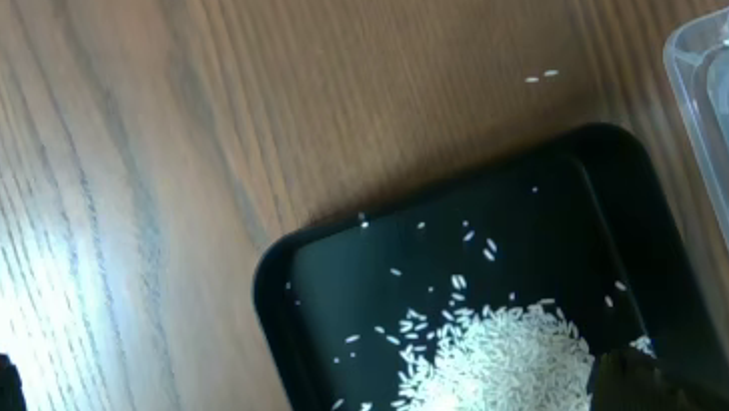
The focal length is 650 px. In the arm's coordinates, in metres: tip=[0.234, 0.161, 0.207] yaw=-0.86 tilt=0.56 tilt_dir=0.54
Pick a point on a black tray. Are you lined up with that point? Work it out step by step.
Black tray: pixel (567, 205)
Going straight down, the gripper lands at: (250, 267)
Error right in the picture ≈ 0.156 m
Error up in the picture ≈ 0.032 m
Picture right, in the arm's axes = (cos(yaw), sin(yaw)) = (cos(-0.86), sin(-0.86)) = (0.652, -0.758)
Picture up, in the arm's axes = (-sin(yaw), cos(yaw)) = (0.758, 0.652)
Move = error right * picture right + error up * picture up = 0.156 * (0.652, -0.758) + 0.032 * (0.758, 0.652) = (0.126, -0.097) m
Target = tip + move = (0.234, 0.161) + (0.126, -0.097) = (0.360, 0.064) m
Distance to move = sqrt(0.126^2 + (-0.097)^2) = 0.159 m
Lined up (within 0.02 m)? 0.159 >= 0.02, so no
